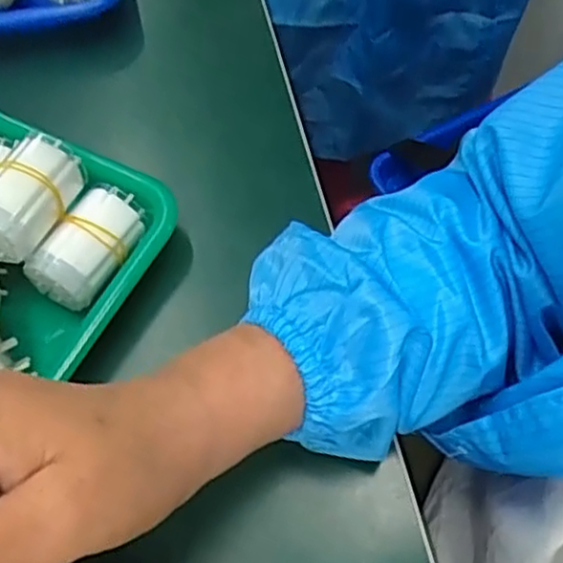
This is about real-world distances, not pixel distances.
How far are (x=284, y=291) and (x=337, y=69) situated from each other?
61.5 cm

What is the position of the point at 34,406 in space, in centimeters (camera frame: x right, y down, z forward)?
(-7.8, 3.9, 22.9)

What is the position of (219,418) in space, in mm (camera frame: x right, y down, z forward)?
(-23, 51, 268)

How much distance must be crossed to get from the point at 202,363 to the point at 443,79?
0.72m

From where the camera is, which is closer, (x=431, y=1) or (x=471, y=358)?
(x=471, y=358)

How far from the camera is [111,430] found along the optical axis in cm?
23.5

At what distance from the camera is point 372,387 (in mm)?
285

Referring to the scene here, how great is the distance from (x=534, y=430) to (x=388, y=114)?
715mm

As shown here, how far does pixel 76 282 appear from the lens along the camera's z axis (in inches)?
14.10

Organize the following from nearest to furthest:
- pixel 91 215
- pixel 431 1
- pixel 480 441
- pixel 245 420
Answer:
pixel 245 420 → pixel 480 441 → pixel 91 215 → pixel 431 1

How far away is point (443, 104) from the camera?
94.2 centimetres

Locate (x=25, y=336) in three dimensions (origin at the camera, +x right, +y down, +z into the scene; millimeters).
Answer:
(-138, 30, 389)

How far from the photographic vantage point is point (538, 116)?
0.31 meters

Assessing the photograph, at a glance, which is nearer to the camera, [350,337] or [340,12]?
[350,337]

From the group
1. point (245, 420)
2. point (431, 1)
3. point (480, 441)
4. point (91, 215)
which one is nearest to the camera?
point (245, 420)

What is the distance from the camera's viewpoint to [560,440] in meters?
0.26

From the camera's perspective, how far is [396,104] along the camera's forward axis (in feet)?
3.02

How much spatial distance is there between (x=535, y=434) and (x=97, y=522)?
16.3cm

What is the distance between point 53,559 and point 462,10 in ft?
2.51

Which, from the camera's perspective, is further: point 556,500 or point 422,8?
point 422,8

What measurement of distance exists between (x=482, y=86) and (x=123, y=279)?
68.3cm

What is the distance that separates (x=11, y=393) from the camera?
0.23m

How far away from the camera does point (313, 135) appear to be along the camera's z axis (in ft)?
3.16
